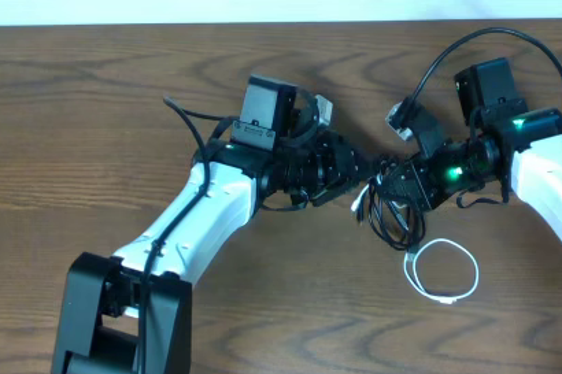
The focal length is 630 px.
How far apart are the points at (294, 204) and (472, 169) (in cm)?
23.4
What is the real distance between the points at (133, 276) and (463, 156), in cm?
41.1
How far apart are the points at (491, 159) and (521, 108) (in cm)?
9.0
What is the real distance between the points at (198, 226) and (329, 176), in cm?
25.6
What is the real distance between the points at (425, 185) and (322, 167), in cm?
12.6
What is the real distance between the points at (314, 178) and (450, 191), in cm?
16.3
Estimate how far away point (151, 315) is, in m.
0.464
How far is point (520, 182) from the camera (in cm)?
60.0
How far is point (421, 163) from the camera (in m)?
0.740
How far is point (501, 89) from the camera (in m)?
0.668
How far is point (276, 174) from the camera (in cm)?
67.2
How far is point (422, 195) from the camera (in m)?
0.737
